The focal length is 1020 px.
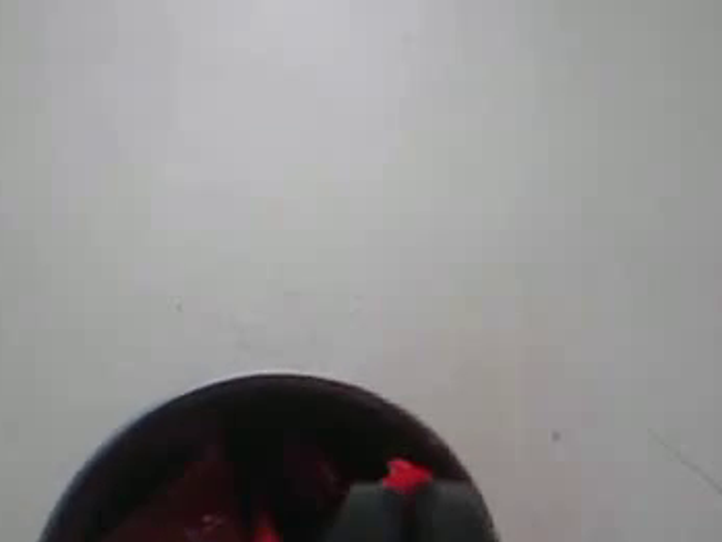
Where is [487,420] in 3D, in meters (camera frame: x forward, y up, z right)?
(0.235, -0.035, 0.029)

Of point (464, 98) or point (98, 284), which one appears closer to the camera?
point (98, 284)

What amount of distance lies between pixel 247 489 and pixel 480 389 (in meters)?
0.081

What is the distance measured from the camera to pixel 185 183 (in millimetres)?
250

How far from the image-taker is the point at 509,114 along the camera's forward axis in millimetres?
267

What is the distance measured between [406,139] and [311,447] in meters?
0.114

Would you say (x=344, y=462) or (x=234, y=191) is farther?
(x=234, y=191)

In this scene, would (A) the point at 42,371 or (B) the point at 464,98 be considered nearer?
(A) the point at 42,371

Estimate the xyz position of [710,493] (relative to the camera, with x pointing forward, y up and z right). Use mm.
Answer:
(234, -52, 81)

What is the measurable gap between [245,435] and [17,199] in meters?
0.108

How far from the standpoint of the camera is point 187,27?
0.875 ft

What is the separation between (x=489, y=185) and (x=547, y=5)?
0.060 m

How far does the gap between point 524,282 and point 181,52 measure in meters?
0.105

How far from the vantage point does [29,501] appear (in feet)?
0.717

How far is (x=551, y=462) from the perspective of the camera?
233 millimetres

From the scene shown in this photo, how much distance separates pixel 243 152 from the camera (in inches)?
10.04

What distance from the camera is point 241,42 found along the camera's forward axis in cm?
26.7

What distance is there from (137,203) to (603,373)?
0.389 feet

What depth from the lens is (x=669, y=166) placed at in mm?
266

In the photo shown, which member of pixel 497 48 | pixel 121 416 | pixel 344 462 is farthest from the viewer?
pixel 497 48

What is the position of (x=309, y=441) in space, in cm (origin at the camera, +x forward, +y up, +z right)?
(16.8, -2.8, -0.8)

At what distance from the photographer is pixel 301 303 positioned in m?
0.241

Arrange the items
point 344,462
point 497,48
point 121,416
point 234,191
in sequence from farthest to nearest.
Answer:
point 497,48 → point 234,191 → point 121,416 → point 344,462
